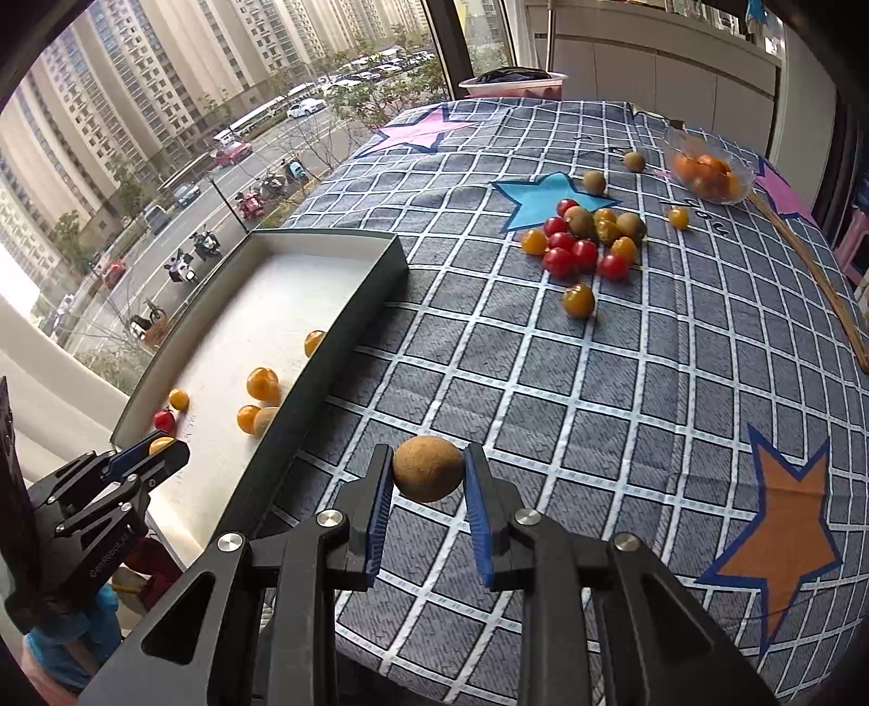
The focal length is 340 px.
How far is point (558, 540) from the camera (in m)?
0.067
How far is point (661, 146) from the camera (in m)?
0.307
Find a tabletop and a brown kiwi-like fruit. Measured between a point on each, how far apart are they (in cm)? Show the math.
Tabletop: at (597, 380), depth: about 18.3 cm
Brown kiwi-like fruit: at (428, 470), depth: about 10.9 cm
Difference across the image: about 10.6 cm
Depth difference = 18.3 - 10.9 = 7.4 cm
Total distance = sqrt(difference across the image^2 + depth difference^2) = sqrt(10.6^2 + 7.4^2) = 12.9 cm
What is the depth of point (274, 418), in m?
0.182
